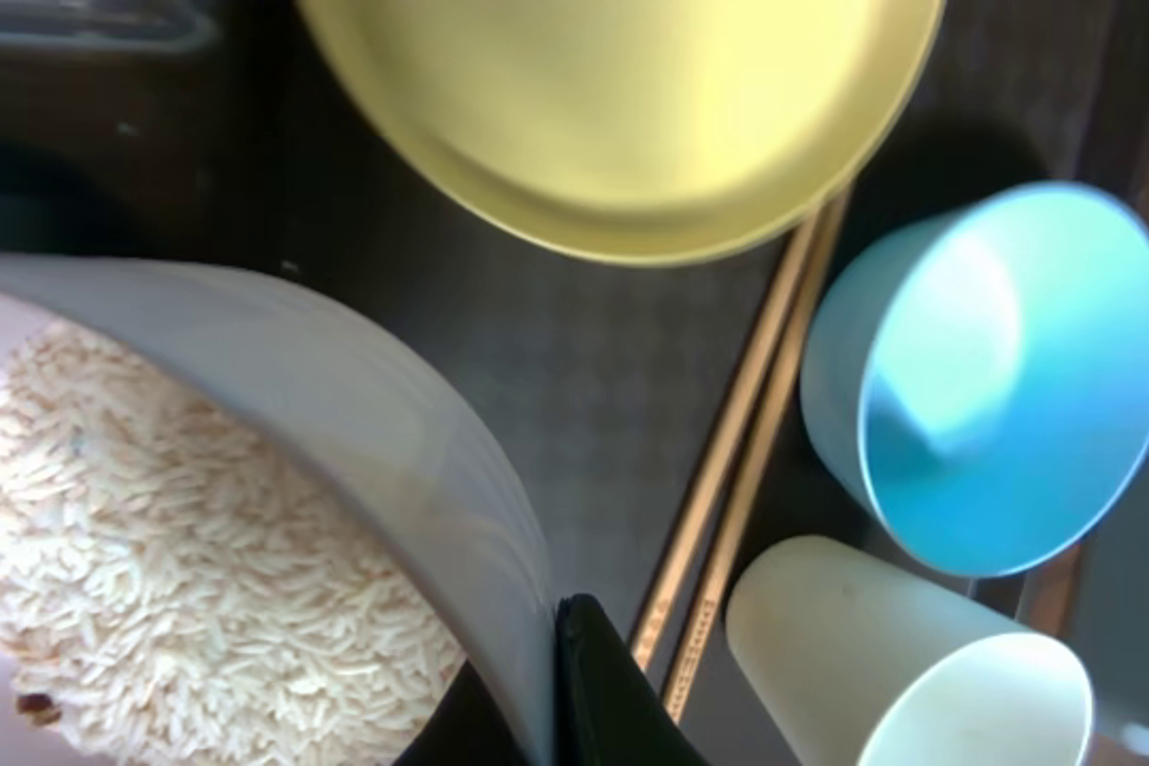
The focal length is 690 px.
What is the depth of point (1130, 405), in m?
0.222
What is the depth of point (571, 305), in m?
0.211
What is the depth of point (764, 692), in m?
0.220
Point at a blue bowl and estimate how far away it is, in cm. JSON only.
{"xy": [988, 369], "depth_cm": 25.3}
